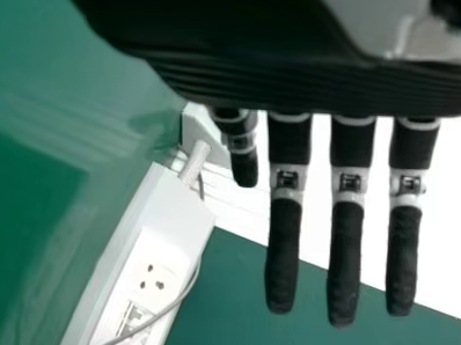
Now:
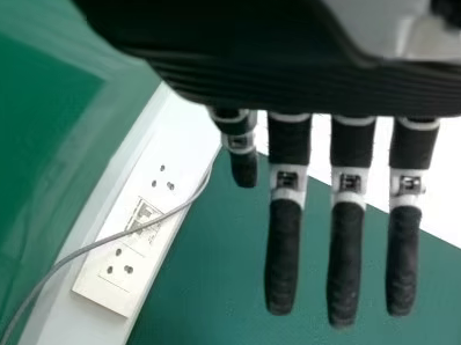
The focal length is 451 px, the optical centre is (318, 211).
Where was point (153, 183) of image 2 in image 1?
[142, 284]
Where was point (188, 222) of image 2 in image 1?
[179, 321]
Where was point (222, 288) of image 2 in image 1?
out of view
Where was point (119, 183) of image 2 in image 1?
[107, 288]
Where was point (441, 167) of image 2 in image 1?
[434, 237]
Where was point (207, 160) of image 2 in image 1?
[195, 254]
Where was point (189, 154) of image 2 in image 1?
[176, 250]
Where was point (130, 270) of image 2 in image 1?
out of view
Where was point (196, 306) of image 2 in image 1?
out of view
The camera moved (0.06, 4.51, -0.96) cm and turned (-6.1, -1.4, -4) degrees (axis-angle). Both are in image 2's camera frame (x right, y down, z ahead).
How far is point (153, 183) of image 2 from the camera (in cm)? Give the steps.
Same point in image 1: (142, 284)
Lens distortion: too large to triangulate
Depth ≈ 45.2 cm
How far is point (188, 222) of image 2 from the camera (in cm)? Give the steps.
Same point in image 1: (179, 321)
Lens distortion: too large to triangulate
Depth ≈ 48.3 cm
